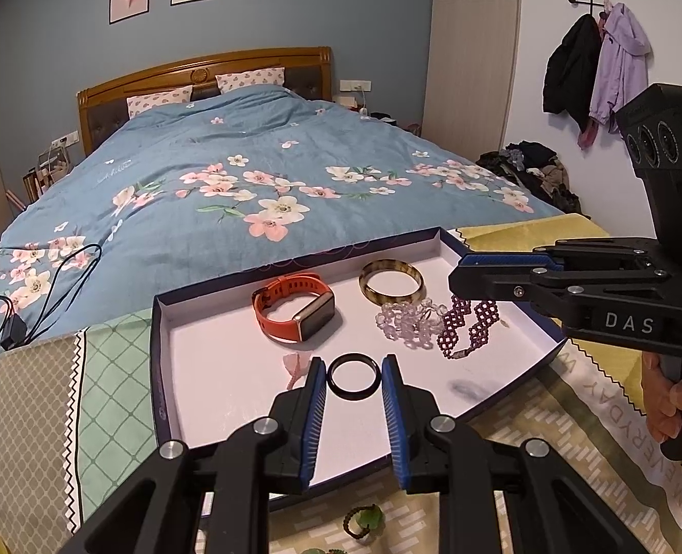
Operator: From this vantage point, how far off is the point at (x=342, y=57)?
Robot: 1.907 metres
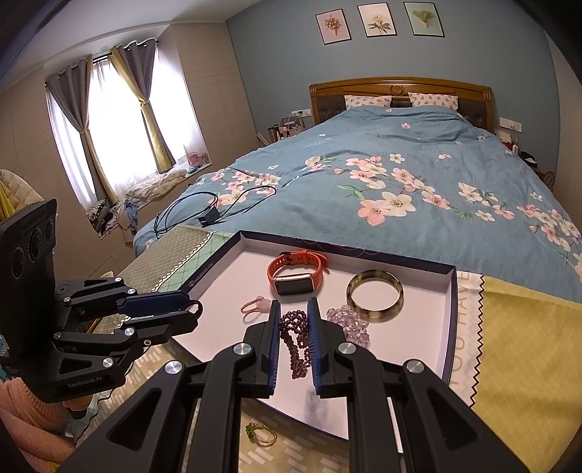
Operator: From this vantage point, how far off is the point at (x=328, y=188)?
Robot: 0.544 metres
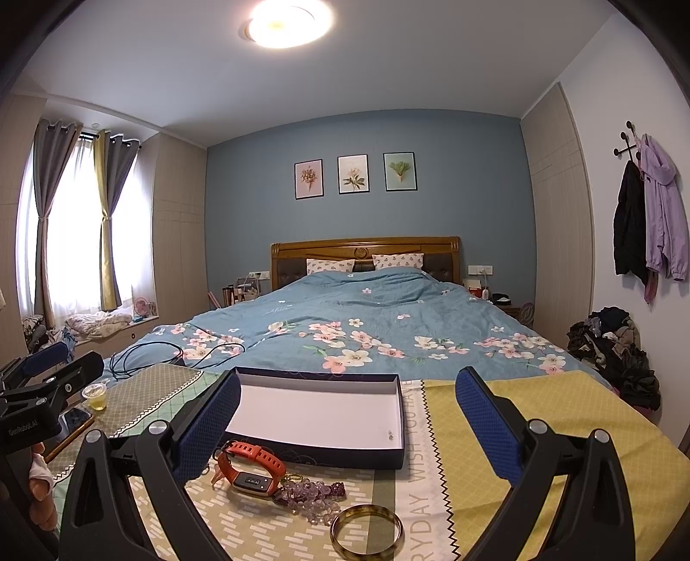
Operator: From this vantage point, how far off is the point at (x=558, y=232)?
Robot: 1.669 metres
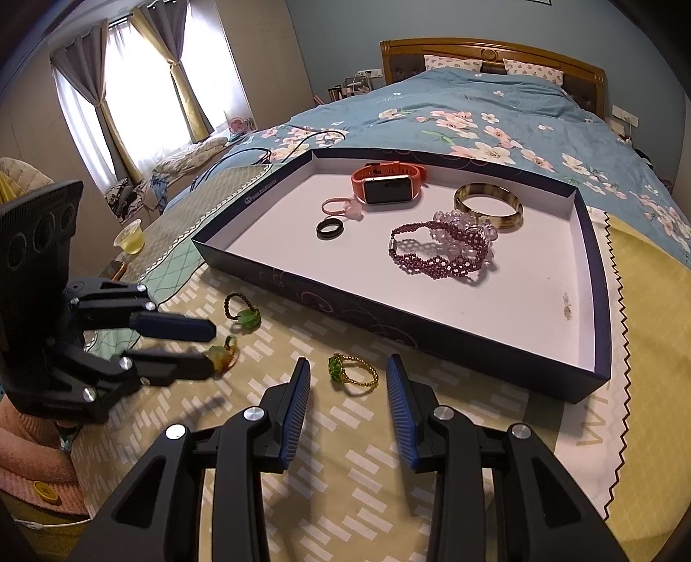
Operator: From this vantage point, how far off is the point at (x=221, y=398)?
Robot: 0.134 metres
